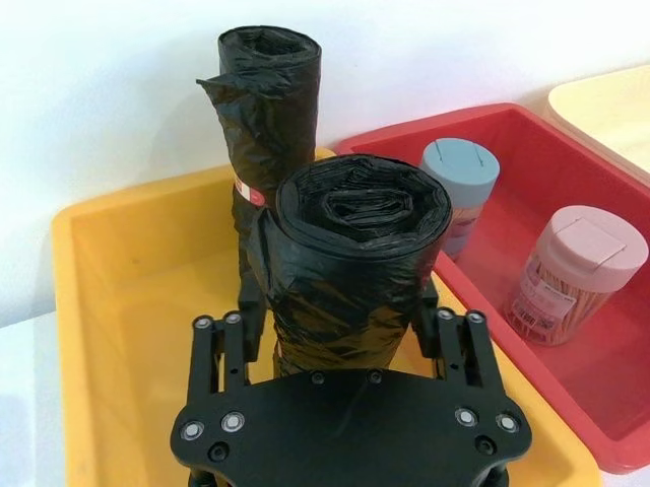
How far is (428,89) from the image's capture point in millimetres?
304

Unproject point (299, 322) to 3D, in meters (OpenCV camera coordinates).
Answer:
(-0.008, 0.026, 0.132)

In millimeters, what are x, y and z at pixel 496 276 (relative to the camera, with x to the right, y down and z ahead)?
(130, 25, 302)

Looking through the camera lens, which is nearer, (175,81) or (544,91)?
(175,81)

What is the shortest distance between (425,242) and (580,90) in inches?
14.38

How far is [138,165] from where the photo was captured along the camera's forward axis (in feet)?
0.781

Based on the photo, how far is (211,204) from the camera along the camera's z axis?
26.7 cm

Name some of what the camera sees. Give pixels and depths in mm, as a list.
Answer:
- yellow bin (112, 303): 259 mm
- slimmer black roll (267, 90): 166 mm
- garbage bag (355, 233): 110 mm

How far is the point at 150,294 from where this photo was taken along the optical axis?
0.889 ft

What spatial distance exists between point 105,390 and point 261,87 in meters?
0.154

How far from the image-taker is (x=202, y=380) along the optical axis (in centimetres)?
12.7

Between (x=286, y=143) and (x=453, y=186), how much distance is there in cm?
11.5

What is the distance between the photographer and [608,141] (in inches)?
17.96

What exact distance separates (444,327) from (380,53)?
0.640 feet

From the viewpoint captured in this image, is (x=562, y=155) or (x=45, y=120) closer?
(x=45, y=120)

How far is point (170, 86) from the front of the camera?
0.215m

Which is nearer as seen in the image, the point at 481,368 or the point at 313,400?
the point at 313,400

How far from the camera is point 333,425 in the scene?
0.328ft
